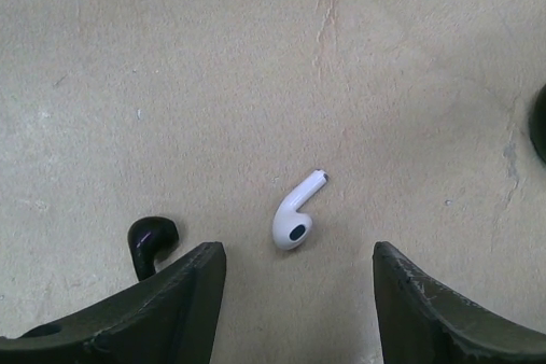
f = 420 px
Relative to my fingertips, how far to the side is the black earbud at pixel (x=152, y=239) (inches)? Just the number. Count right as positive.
-1.9

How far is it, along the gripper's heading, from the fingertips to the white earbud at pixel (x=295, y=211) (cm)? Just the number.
1.5

